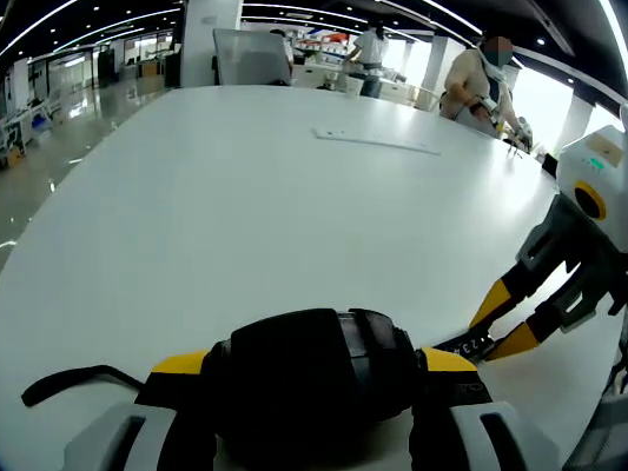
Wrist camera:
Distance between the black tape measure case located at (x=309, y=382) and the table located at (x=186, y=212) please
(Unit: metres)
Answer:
0.222
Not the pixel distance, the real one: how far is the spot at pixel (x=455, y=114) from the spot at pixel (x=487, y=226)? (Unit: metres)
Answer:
1.220
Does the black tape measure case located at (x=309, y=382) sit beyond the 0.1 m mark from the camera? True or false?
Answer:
False
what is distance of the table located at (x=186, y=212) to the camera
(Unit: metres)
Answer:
0.232
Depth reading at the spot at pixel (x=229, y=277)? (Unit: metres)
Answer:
0.185
